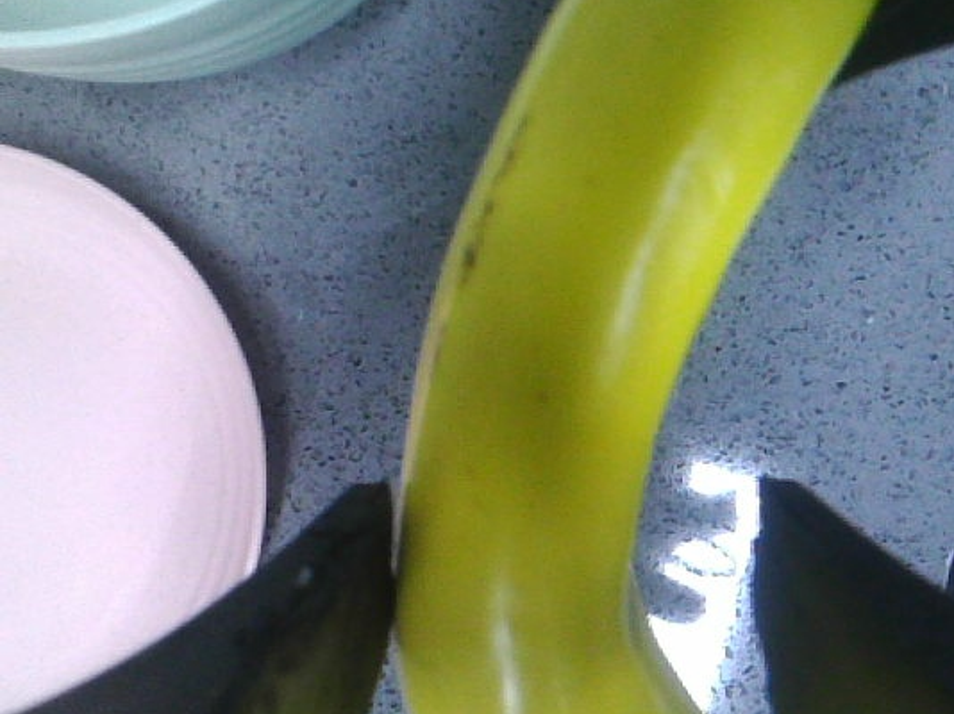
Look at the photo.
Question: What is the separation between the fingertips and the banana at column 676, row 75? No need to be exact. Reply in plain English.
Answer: The gap between the jaw tips and the banana at column 676, row 75 is about 0.07 m.

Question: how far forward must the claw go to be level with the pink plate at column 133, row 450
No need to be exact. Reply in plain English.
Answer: The fingertips would draw even with the pink plate at column 133, row 450 after a forward move of 0.14 m.

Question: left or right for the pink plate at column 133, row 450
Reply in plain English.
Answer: For alignment with the pink plate at column 133, row 450, the direction of travel is left.

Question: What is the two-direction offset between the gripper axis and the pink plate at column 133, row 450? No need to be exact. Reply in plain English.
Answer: To line the gripper up with the pink plate at column 133, row 450 in its own frame, it should move 0.13 m left and 0.05 m down.

